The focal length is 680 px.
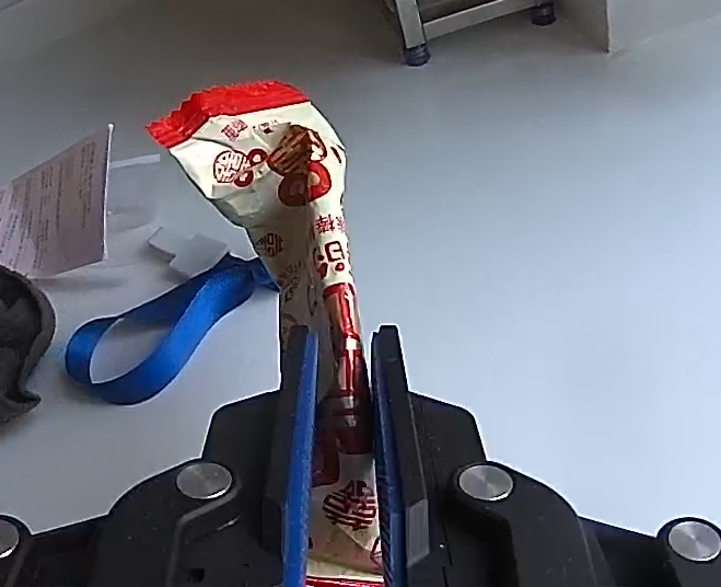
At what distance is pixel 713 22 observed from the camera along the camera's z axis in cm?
28.2

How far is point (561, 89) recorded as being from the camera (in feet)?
0.909

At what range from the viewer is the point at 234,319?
0.773 ft

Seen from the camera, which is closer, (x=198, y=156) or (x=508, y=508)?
(x=508, y=508)

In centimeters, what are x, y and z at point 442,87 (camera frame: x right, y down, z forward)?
(3.8, -9.4, 29.7)

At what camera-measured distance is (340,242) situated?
128 millimetres

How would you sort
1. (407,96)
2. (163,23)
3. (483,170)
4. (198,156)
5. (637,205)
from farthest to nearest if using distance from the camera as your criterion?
1. (163,23)
2. (407,96)
3. (483,170)
4. (637,205)
5. (198,156)

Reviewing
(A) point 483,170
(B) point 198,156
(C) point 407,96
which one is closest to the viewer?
(B) point 198,156

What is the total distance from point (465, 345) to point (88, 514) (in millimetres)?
131

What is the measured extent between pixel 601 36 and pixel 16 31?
0.426 meters

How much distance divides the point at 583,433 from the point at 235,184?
0.116 meters

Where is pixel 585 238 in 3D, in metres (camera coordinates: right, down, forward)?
(0.077, -0.017, 0.222)

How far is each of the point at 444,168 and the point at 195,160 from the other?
0.144m

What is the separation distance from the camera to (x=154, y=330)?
239 millimetres

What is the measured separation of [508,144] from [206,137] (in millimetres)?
158

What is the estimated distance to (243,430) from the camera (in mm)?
93

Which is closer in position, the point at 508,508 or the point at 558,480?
the point at 508,508

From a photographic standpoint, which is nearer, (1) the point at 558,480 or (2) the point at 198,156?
(2) the point at 198,156

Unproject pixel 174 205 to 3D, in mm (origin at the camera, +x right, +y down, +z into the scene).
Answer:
(-81, -37, 285)

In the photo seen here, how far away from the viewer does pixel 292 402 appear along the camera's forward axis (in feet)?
0.310

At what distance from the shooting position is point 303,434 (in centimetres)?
9.0

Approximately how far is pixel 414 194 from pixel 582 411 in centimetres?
11.1

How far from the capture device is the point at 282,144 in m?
0.136
